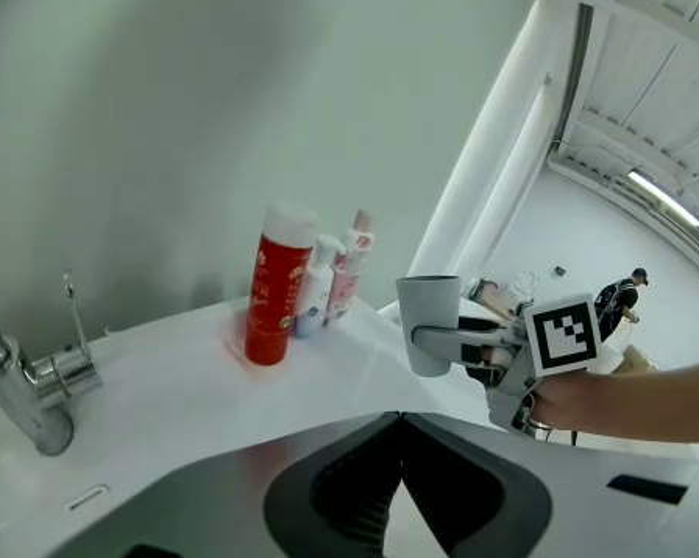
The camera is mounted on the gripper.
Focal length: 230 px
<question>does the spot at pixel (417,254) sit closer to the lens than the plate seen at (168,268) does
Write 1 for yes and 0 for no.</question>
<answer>No plate visible.</answer>
<question>Locate the cup and estimate the distance from the camera (inches).</question>
<answer>(434,323), 9.9 inches</answer>
<question>Where along the depth axis is the red bottle seen at (278,306), counting from the camera?</question>
<answer>~10.8 inches.</answer>
